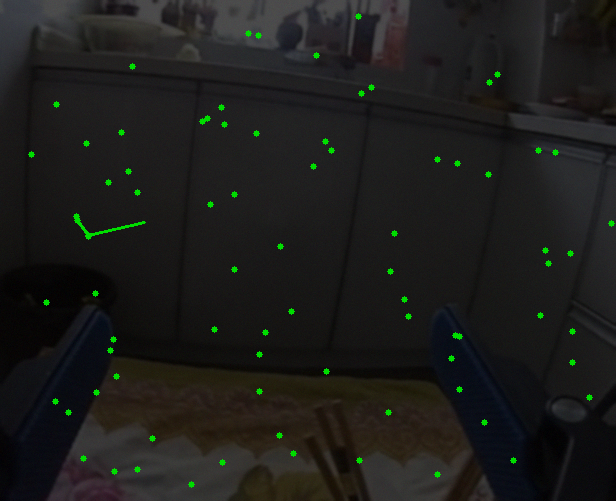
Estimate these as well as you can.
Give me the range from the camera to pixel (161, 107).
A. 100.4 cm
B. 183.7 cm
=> A.
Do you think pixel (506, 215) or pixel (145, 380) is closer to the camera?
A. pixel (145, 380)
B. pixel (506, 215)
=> A.
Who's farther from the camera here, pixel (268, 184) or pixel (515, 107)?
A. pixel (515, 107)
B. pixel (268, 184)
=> A.
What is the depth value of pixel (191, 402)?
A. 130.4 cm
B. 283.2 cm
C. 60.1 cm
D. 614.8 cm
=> C.
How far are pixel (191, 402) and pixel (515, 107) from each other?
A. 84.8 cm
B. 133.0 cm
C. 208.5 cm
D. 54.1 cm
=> B.
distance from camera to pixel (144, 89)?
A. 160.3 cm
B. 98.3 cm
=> B.
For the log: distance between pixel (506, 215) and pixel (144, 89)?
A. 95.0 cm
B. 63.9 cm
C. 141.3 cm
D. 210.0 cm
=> A.
